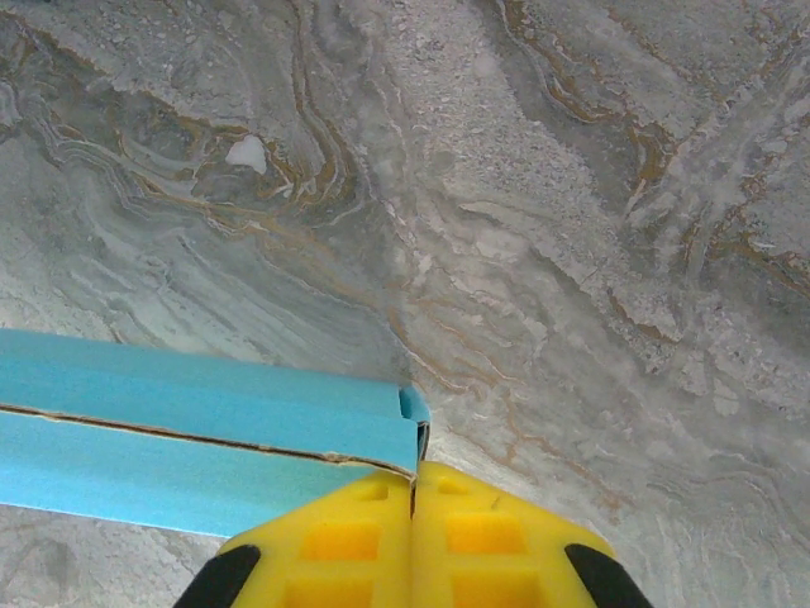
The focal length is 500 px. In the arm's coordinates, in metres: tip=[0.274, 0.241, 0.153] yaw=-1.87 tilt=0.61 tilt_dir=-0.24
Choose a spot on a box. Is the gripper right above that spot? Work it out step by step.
Box: at (158, 437)
Spot straight below the gripper: (425, 429)
Error right in the image ≈ -0.048 m
Error up in the image ≈ 0.011 m
Image right, in the arm's axes = (cos(yaw), sin(yaw)) = (cos(-1.87), sin(-1.87)) = (-0.295, -0.956)
Image up, in the arm's axes = (-sin(yaw), cos(yaw)) = (0.956, -0.295)
Move = error right × image right + error up × image up = -0.048 × (-0.295, -0.956) + 0.011 × (0.956, -0.295) = (0.025, 0.043) m
Goal = tip + move = (0.274, 0.241) + (0.025, 0.043) = (0.299, 0.284) m
Length of the move = √(0.025² + 0.043²) = 0.050 m
Lined up (within 0.02 m)? 0.050 ≥ 0.02, so no
